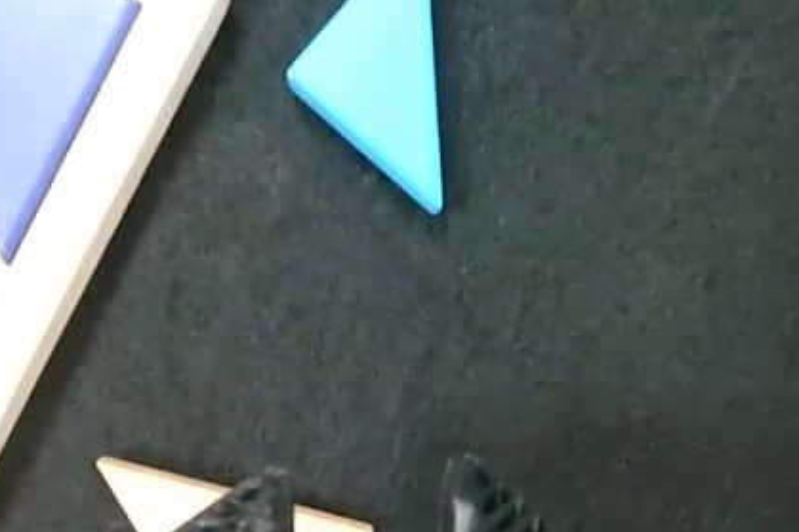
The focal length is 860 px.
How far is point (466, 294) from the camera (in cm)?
15.4
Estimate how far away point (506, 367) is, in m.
0.156
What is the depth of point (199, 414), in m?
0.154
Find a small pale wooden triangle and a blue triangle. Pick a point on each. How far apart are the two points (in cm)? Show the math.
Small pale wooden triangle: pixel (157, 500), depth ≈ 15.1 cm
Blue triangle: pixel (365, 73), depth ≈ 14.3 cm
Difference in the image plane ≈ 8.0 cm
Depth difference = 15.1 − 14.3 = 0.8 cm
Total distance = √(difference in the image plane² + depth difference²) = √(8.0² + 0.8²) = 8.0 cm
